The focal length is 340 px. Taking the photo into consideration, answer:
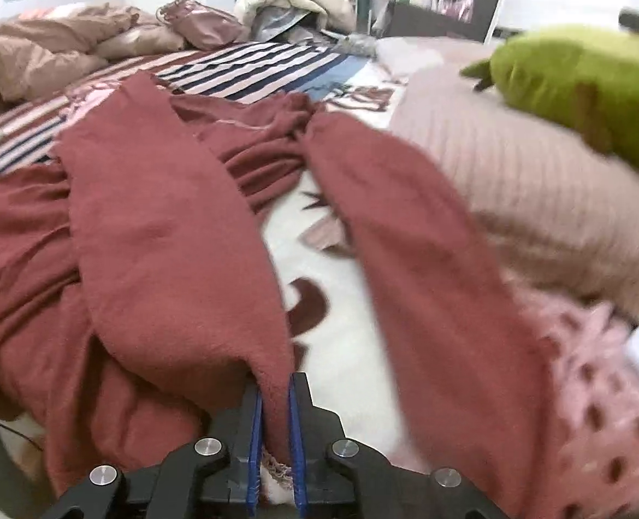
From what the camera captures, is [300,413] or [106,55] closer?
[300,413]

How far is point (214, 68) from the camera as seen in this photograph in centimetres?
72.7

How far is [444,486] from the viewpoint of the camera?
2.36 inches

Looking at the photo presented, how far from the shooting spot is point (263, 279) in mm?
154

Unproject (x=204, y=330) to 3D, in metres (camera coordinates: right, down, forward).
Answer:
(-0.045, 0.028, 0.125)

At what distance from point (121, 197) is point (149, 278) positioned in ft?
0.33

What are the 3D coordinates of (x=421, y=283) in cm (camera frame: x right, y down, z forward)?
(5.4, 1.2, 17.3)

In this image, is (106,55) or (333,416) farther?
(106,55)

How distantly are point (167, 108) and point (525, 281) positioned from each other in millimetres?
399

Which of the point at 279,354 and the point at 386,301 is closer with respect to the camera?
the point at 279,354

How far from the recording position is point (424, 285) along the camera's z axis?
0.17m

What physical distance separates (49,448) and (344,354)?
17.2cm

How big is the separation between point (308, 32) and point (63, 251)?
1.96 meters

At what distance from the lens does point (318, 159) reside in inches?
10.99

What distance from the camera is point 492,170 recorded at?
0.21 meters

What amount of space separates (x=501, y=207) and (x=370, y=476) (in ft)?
0.66

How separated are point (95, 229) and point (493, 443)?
10.17 inches

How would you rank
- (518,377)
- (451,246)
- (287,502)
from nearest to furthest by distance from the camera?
(287,502)
(518,377)
(451,246)

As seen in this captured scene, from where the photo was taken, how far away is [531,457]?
0.372 ft

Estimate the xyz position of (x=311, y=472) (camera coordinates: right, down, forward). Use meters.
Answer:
(0.000, 0.050, 0.068)

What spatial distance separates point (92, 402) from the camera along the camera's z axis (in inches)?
5.20

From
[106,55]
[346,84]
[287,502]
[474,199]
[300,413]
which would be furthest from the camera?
[106,55]

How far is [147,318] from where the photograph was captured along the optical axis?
13.5cm
